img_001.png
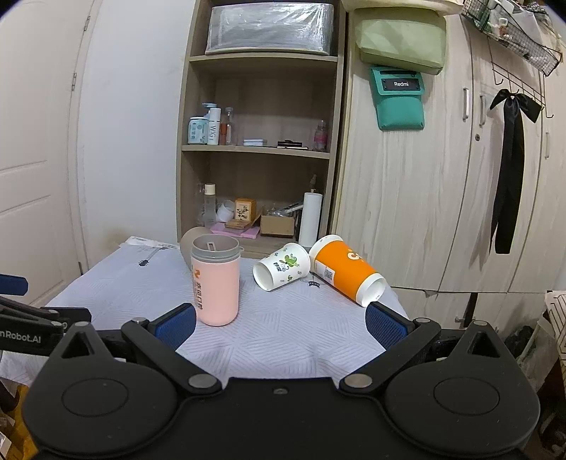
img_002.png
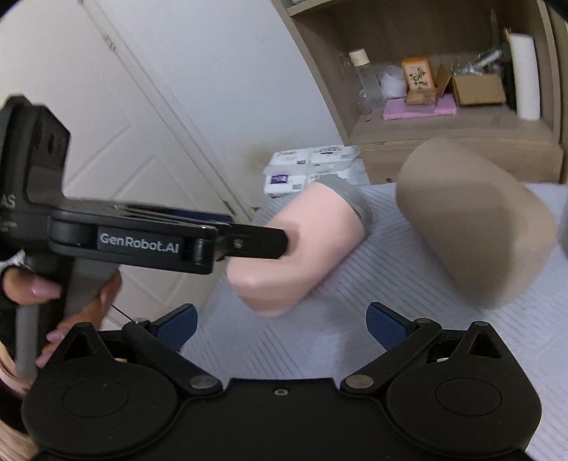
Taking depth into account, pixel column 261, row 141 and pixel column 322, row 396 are 1159 millimeters apart.
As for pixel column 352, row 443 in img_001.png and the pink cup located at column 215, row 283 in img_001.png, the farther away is the pink cup located at column 215, row 283 in img_001.png.
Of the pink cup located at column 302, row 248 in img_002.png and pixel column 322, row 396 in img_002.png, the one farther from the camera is the pink cup located at column 302, row 248 in img_002.png.
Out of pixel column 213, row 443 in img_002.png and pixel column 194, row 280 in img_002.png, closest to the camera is pixel column 213, row 443 in img_002.png.
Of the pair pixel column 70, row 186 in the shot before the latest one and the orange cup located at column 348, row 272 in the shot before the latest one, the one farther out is pixel column 70, row 186 in the shot before the latest one.
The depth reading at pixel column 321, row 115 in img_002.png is 869 millimeters.
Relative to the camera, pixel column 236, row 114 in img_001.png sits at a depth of 946 millimeters.
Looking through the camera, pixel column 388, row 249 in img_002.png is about 196 millimeters away.
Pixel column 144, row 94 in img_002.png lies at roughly 932 millimeters from the camera.
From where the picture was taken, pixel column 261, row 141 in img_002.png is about 1098 millimeters away.
